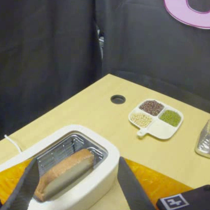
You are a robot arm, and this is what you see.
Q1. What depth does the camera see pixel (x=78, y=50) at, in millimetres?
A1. Depth: 768 millimetres.

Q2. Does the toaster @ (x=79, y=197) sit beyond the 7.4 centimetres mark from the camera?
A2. yes

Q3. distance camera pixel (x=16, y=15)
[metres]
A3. 0.468 metres, roughly.

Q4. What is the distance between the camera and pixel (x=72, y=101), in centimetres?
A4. It's roughly 61.0 centimetres from the lens.

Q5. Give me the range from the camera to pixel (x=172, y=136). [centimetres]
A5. That's 47.1 centimetres.

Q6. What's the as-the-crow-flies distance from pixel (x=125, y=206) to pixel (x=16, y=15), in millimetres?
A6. It comes to 756 millimetres.

